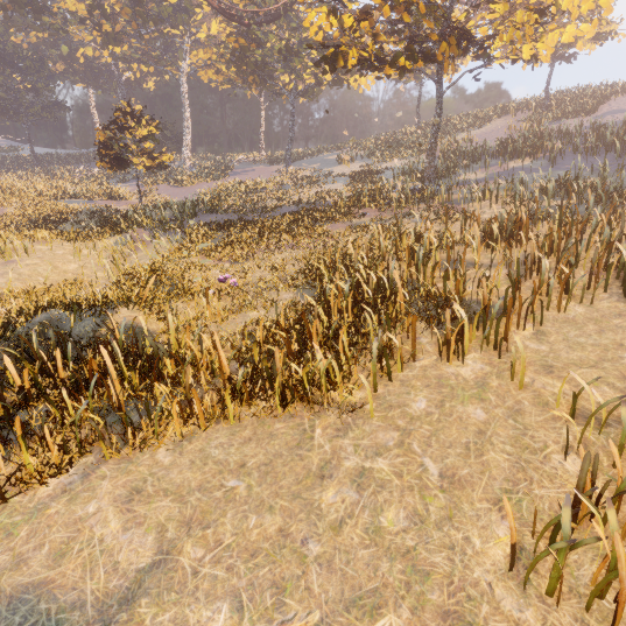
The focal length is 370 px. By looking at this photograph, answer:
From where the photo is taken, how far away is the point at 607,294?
8.89 m

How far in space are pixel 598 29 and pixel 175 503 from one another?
143ft

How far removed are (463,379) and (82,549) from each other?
20.8 ft

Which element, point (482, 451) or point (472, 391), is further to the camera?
point (472, 391)

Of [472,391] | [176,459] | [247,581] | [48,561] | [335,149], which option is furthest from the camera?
[335,149]

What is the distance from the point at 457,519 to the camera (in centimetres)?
448

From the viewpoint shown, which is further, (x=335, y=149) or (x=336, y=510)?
(x=335, y=149)

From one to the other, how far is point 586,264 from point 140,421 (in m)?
11.9

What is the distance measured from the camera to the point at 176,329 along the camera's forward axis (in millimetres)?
9895

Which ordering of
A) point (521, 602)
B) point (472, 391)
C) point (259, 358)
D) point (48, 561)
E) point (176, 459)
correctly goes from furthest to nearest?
point (259, 358), point (472, 391), point (176, 459), point (48, 561), point (521, 602)

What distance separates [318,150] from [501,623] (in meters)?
52.6

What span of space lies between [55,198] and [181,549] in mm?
39055

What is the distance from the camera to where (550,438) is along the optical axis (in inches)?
212

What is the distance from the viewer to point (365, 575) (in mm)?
4016

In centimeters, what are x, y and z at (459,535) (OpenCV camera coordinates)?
(170, 259, 430)

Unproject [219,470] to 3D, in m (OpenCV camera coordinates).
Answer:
(-1.43, 2.42, 5.60)

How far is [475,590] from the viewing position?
377cm

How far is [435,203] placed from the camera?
773 inches

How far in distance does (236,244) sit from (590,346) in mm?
14061

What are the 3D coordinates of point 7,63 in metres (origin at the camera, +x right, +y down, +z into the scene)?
(-40.39, -32.84, 49.33)

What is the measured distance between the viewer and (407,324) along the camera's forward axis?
8111mm

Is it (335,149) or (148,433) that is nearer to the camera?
(148,433)

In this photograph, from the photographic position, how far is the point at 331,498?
4.93m
